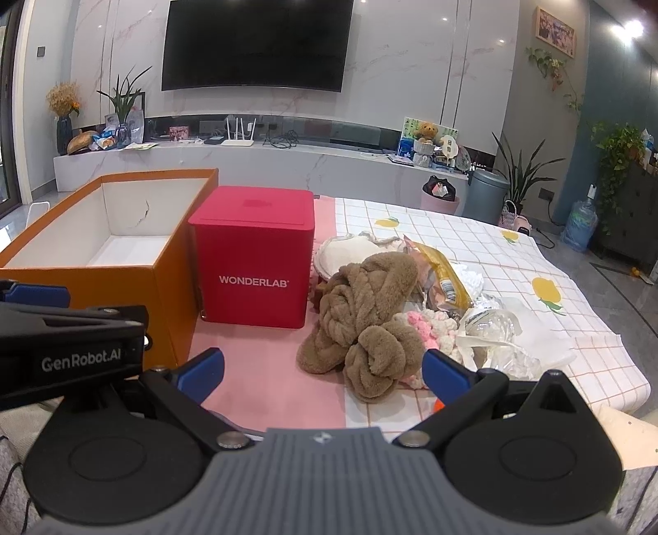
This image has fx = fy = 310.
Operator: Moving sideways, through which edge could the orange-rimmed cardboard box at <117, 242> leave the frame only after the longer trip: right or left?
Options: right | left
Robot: right
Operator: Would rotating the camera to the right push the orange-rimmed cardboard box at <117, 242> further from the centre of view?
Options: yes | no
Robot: yes
